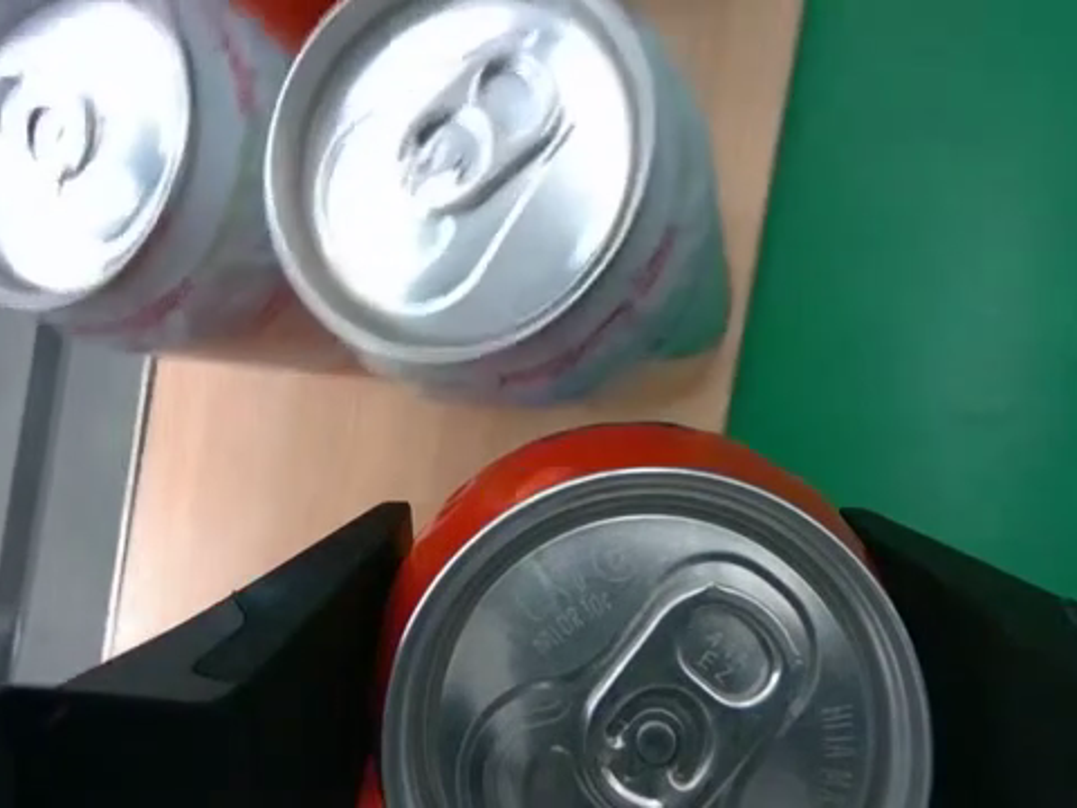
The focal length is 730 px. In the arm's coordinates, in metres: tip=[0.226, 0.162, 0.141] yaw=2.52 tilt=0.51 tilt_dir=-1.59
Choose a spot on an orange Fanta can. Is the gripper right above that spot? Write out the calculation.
Orange Fanta can: pixel (654, 652)
Going straight down, the gripper lands at: (625, 537)
Gap right in the picture ≈ 0.011 m
Gap up in the picture ≈ -0.008 m
Picture right, in the arm's axes = (cos(yaw), sin(yaw)) = (cos(2.52), sin(2.52)) = (-0.813, 0.582)
Picture up, in the arm's axes = (-sin(yaw), cos(yaw)) = (-0.582, -0.813)
Move = gap right × picture right + gap up × picture up = 0.011 × (-0.813, 0.582) + (-0.008) × (-0.582, -0.813) = (-0.004, 0.013) m
Goal = tip + move = (0.226, 0.162) + (-0.004, 0.013) = (0.222, 0.175) m
Length of the move = √((-0.004)² + 0.013²) = 0.014 m
Lined up (within 0.02 m)? 0.014 < 0.02, so yes
